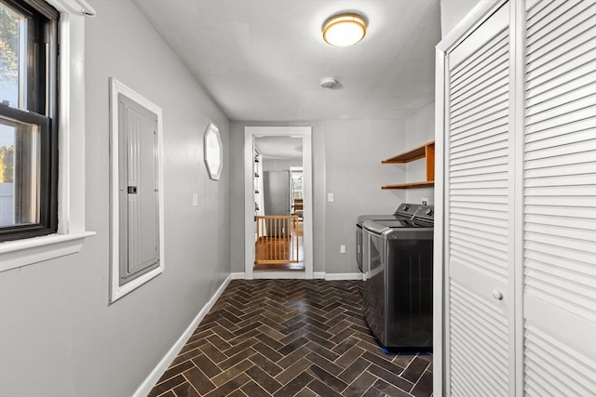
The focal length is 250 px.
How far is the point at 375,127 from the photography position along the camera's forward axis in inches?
143

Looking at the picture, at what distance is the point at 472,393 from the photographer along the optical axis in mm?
1126

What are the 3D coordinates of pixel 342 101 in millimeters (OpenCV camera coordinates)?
(514, -1125, 2891)

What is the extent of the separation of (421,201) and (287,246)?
341 centimetres

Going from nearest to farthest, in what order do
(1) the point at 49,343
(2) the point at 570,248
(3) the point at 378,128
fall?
(2) the point at 570,248 < (1) the point at 49,343 < (3) the point at 378,128

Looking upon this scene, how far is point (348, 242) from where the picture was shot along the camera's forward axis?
3.64 m

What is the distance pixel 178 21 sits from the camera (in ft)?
5.06

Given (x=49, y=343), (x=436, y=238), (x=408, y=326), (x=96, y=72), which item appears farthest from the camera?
(x=408, y=326)

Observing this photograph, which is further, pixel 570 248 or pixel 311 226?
pixel 311 226

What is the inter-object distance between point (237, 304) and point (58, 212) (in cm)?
218

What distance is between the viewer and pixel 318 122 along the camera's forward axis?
12.0ft

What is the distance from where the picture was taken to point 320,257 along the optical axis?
3.67 metres

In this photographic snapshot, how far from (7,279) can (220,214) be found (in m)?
2.32

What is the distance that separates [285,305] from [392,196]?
2.13m

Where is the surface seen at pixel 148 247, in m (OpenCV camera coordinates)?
(-0.92, 0.30, 1.53)

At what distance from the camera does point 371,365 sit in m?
1.82

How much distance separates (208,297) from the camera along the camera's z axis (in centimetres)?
264

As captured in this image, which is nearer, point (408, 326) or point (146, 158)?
point (146, 158)

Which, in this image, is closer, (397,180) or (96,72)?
(96,72)

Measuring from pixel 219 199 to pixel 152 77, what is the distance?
66.1 inches

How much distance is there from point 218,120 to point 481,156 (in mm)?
2766

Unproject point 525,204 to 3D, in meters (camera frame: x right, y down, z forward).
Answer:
(0.80, 0.02, 0.87)

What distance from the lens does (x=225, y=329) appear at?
7.54ft
